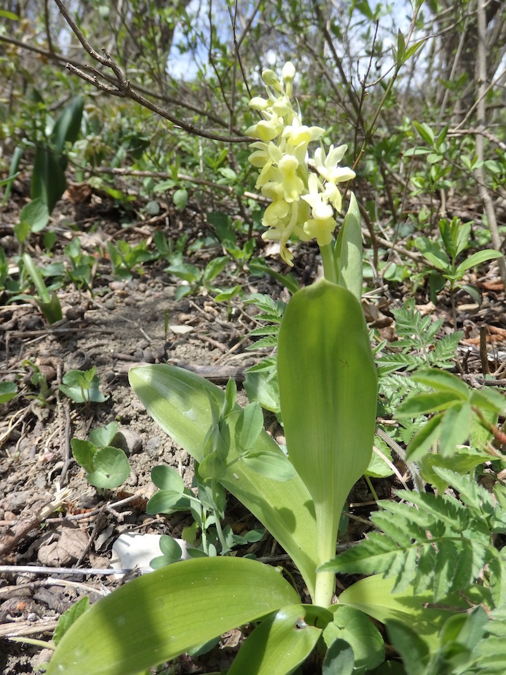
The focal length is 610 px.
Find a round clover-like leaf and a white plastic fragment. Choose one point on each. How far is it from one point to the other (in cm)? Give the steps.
Round clover-like leaf: at (109, 469), depth ≈ 27.3 cm
White plastic fragment: at (139, 551), depth ≈ 25.7 cm
Offset across the image ≈ 3.6 cm
Depth offset = 27.3 - 25.7 = 1.6 cm
Distance = sqrt(offset across the image^2 + depth offset^2) = sqrt(3.6^2 + 1.6^2) = 3.9 cm
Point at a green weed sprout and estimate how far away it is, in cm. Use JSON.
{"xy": [43, 293], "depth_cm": 37.9}
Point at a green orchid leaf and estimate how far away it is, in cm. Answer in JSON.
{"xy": [326, 401], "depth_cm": 21.0}
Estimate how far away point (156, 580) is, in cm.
20.1
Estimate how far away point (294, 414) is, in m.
0.214
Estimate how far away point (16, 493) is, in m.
0.288
